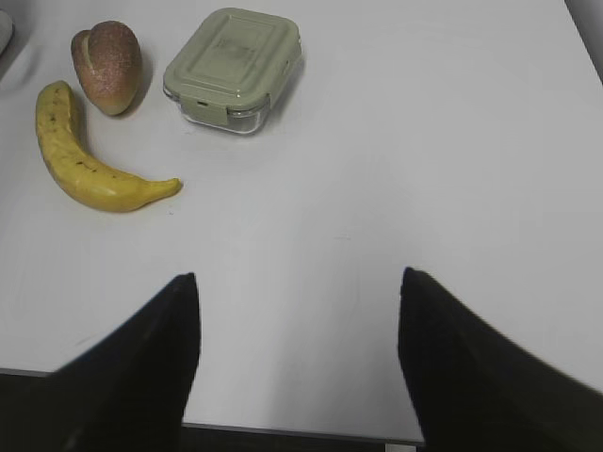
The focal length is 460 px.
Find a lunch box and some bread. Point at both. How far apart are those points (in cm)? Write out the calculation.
Lunch box: at (234, 66), depth: about 43.1 cm
Bread: at (109, 64), depth: about 44.1 cm
Gap across the image: about 11.9 cm
Depth gap = 44.1 - 43.1 = 1.0 cm
Straight-line distance = sqrt(gap across the image^2 + depth gap^2) = sqrt(11.9^2 + 1.0^2) = 11.9 cm
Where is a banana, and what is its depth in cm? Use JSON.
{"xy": [79, 160], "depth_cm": 39.1}
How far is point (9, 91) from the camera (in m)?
0.490
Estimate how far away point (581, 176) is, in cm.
43.3
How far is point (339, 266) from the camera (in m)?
0.378
